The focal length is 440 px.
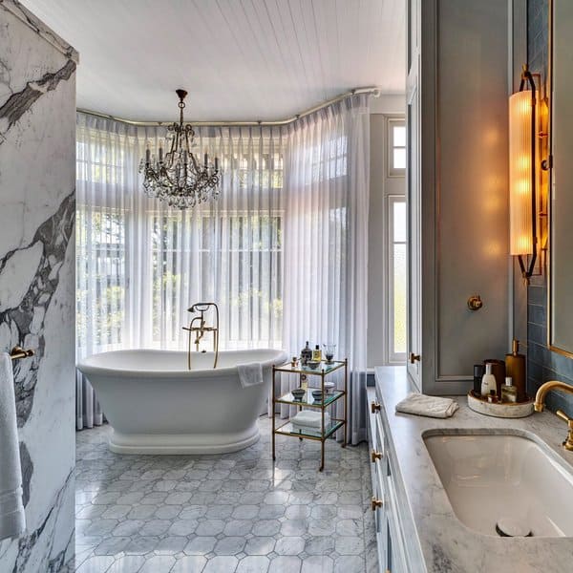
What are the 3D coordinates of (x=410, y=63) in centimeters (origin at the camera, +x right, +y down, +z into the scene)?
(62, -111, 218)

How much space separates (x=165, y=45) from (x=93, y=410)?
3055mm

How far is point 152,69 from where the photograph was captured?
3176mm

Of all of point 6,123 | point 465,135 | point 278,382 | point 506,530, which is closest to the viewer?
point 506,530

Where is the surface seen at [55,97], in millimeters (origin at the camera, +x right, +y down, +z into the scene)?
(-890, -728, 1687)

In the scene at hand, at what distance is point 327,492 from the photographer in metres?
2.71

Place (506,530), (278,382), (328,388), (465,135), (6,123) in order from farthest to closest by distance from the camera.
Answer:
(278,382)
(328,388)
(465,135)
(6,123)
(506,530)

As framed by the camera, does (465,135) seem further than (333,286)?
No

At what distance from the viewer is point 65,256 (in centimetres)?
176

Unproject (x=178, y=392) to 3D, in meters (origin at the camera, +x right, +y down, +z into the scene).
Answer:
(-0.81, 0.80, 3.27)

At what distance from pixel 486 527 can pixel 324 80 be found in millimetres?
3183

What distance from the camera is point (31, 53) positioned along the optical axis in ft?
5.06

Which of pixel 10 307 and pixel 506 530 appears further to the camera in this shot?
pixel 10 307

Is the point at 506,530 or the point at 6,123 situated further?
the point at 6,123

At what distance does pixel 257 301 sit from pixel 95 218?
5.49 feet

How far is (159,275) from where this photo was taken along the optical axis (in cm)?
421

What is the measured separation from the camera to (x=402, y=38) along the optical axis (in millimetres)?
2799

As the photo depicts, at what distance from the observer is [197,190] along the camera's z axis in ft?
12.1

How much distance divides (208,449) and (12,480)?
2.09 metres

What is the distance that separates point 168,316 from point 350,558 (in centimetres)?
275

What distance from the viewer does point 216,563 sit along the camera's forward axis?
6.65ft

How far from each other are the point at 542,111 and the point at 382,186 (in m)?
2.19

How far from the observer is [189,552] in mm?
2113
